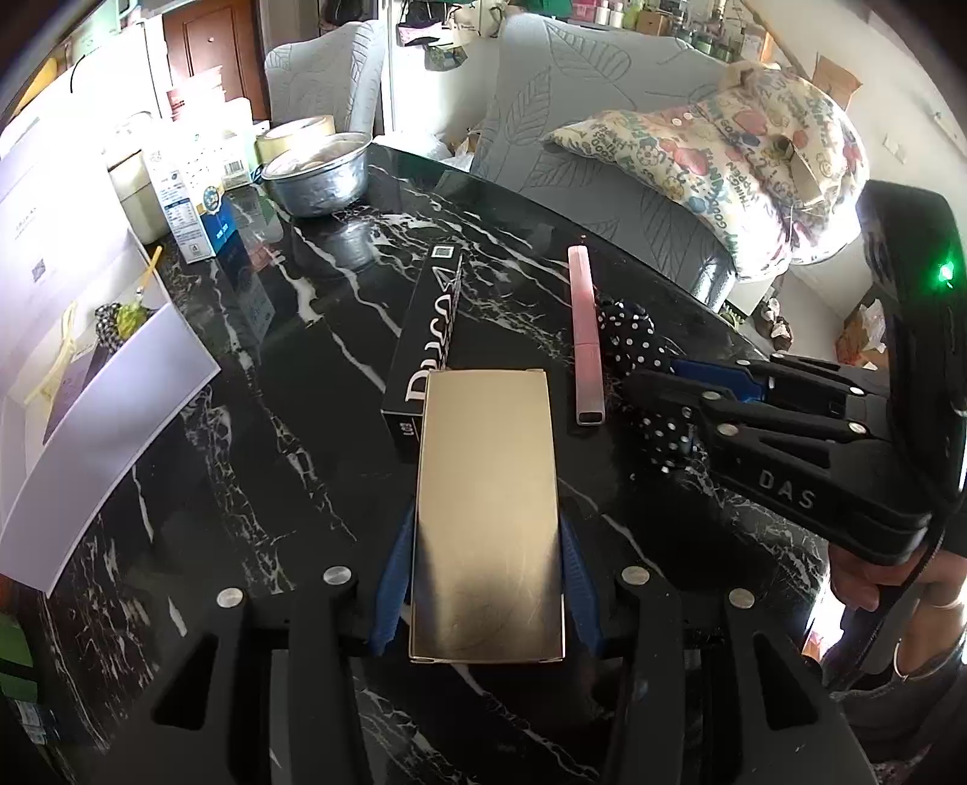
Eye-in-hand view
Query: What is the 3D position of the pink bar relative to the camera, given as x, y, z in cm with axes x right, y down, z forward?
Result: (5.4, -3.7, 18.4)
